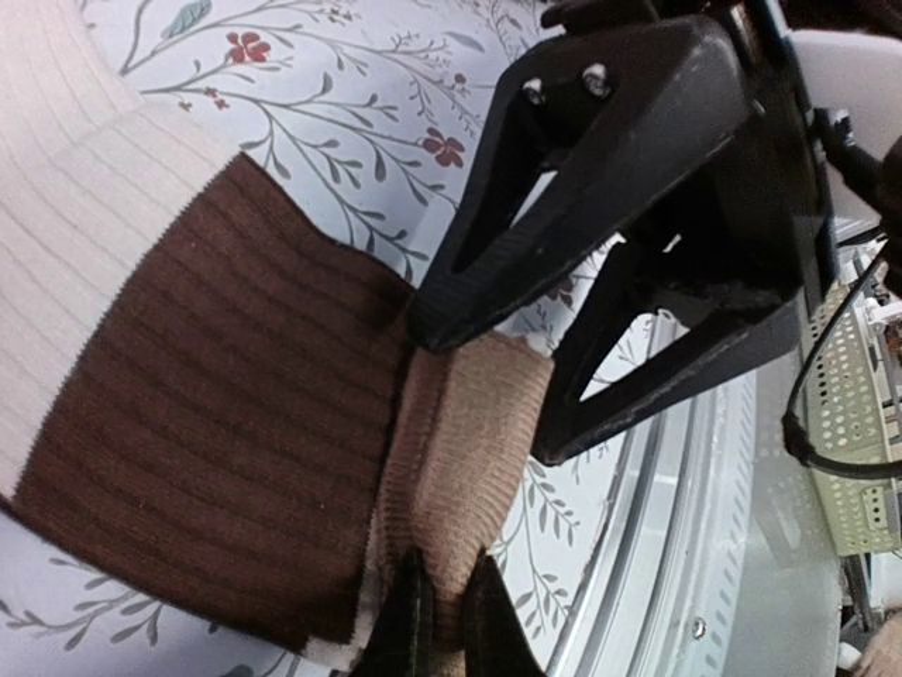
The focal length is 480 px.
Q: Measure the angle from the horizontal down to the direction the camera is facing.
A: about 47 degrees
